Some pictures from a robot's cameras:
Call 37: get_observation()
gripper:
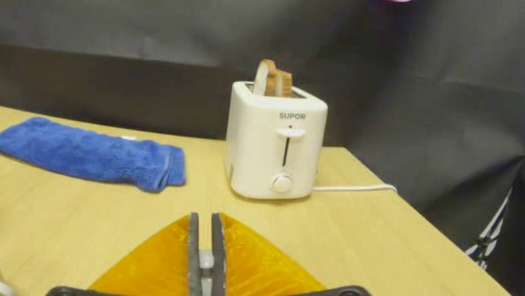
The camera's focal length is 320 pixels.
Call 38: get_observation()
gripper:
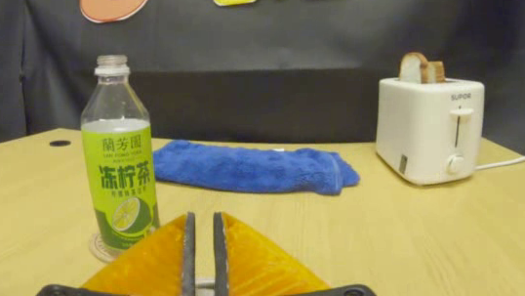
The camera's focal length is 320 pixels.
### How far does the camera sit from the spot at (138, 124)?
Its depth is about 25.3 centimetres.

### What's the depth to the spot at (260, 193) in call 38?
The camera is 49.5 centimetres from the spot at (260, 193) in call 38.

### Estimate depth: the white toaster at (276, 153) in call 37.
It's about 44.6 centimetres away.

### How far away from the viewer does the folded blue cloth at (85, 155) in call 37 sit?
Roughly 49.3 centimetres.

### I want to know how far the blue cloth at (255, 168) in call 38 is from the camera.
It's roughly 54.0 centimetres from the lens.

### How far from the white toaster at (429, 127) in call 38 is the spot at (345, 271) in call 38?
About 26.1 centimetres, straight-line.

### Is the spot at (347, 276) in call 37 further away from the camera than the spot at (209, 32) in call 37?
No.

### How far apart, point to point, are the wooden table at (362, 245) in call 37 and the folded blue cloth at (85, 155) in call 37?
Around 45.9 centimetres.

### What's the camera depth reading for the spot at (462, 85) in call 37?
Maybe 59.1 centimetres.

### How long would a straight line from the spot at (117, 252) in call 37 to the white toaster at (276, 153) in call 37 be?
Somewhere around 25.2 centimetres.

